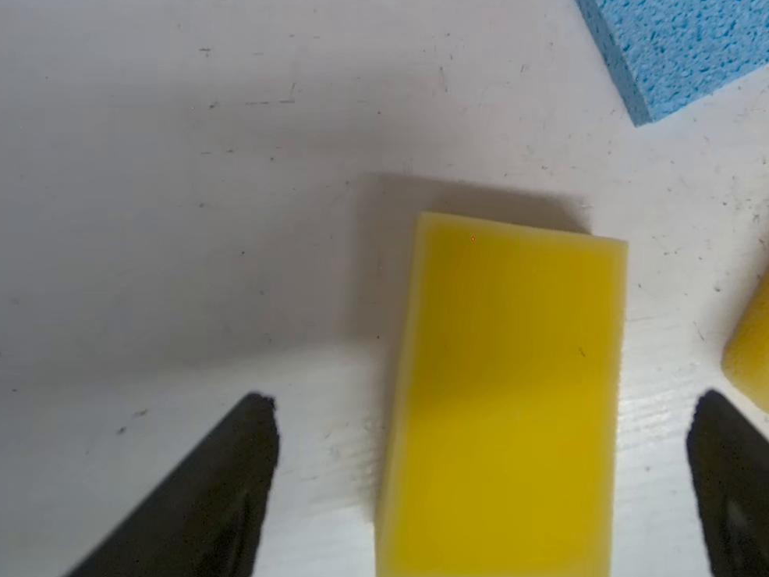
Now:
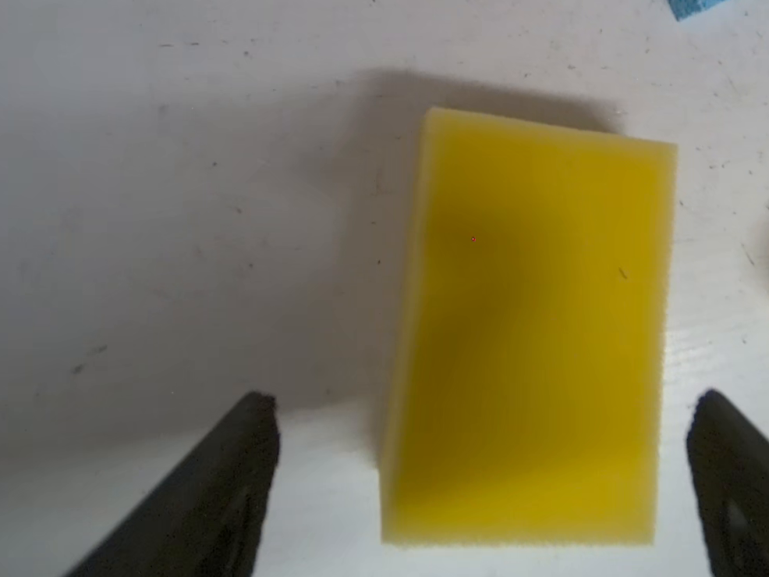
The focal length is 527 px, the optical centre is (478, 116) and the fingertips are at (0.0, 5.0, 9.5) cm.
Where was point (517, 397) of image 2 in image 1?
[493, 460]
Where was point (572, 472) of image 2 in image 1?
[539, 528]
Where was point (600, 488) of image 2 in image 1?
[564, 544]
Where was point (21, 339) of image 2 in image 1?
[75, 403]
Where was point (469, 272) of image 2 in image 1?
[452, 351]
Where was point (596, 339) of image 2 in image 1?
[559, 409]
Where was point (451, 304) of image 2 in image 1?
[438, 378]
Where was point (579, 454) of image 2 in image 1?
[546, 513]
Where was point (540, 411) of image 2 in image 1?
[512, 473]
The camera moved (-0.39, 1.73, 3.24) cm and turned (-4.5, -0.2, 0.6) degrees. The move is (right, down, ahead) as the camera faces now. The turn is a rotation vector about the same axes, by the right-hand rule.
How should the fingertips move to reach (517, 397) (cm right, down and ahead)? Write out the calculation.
Same point in image 1: (493, 460)
Lens distortion: small
Without the rotation = (493, 460) rotated by (4.5, 0.2, -0.6) degrees = (497, 404)
Parallax in x = 497 - 517 = -20 px
Pixels from centre = 497 - 478 = 19 px
Depth = (focal length * move right - pixels from centre * move ahead) / parallax = (527 * (-0.39) - 19 * 3.24) / (-20) = (-205.53 - 61.56) / (-20) = -267.09 / (-20) = 13.4 cm
Right of the camera ~ 1.0 cm
Down from the camera ~ 6.7 cm
Offset = (right, down, depth) - fingertips = (1.0, 6.7, 13.4) - (0.0, 5.0, 9.5) = (1.0, 1.7, 3.9) cm
Between the fingers? no
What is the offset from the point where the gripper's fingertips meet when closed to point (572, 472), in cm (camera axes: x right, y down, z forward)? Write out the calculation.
Same point in image 1: (539, 528)
Lens distortion: small
Without the rotation = (539, 528) rotated by (4.5, 0.2, -0.6) degrees = (541, 465)
Parallax in x = 541 - 572 = -31 px
Pixels from centre = 541 - 478 = 63 px
Depth = (focal length * move right - pixels from centre * move ahead) / parallax = (527 * (-0.39) - 63 * 3.24) / (-31) = (-205.53 - 204.12) / (-31) = -409.65 / (-31) = 13.2 cm
Right of the camera ~ 2.3 cm
Down from the camera ~ 8.4 cm
Offset = (right, down, depth) - fingertips = (2.3, 8.4, 13.2) - (0.0, 5.0, 9.5) = (2.3, 3.4, 3.7) cm
Between the fingers? no
